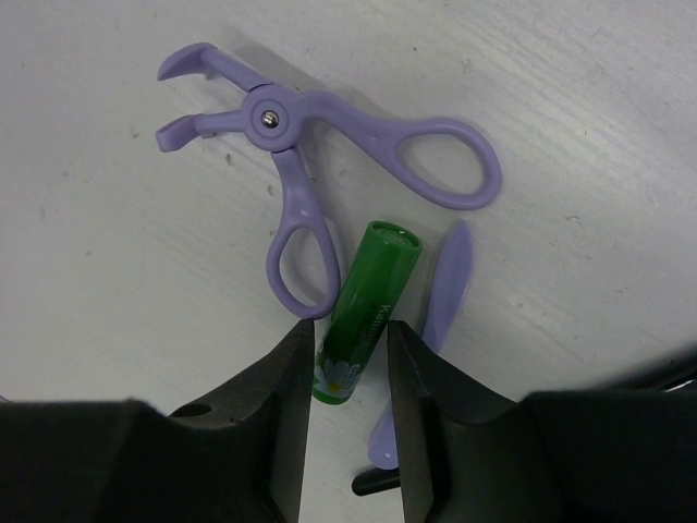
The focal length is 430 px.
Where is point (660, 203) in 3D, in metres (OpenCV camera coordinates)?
(0.092, -0.018, 0.127)

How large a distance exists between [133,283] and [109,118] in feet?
0.211

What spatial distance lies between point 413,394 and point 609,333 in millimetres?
96

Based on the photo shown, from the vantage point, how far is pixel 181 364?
18.3 cm

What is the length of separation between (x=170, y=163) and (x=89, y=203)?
0.041 metres

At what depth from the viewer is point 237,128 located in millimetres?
125

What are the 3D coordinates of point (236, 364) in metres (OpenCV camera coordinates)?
(-0.049, 0.041, 0.177)

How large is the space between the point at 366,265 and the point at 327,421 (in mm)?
80

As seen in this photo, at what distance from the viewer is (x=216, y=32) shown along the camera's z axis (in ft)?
0.442

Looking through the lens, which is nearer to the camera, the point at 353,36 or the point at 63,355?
the point at 353,36

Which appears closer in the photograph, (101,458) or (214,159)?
(101,458)

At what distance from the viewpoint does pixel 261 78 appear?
12.2 cm

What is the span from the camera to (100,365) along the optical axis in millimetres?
193

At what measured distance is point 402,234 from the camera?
139 millimetres

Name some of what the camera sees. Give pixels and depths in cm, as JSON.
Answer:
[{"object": "green tube", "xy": [370, 294], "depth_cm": 13.4}]

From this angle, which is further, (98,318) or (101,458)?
(98,318)

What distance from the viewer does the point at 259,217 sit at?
0.502 feet

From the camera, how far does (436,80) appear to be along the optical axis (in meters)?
0.127
